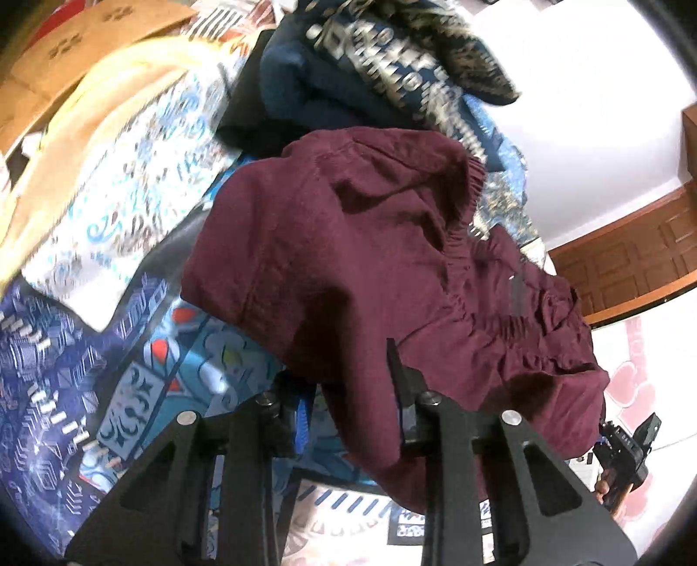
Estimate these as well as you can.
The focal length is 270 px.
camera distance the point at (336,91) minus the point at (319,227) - 69 mm
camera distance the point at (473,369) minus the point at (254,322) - 106 mm
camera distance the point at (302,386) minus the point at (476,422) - 21 mm
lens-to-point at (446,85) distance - 148 mm
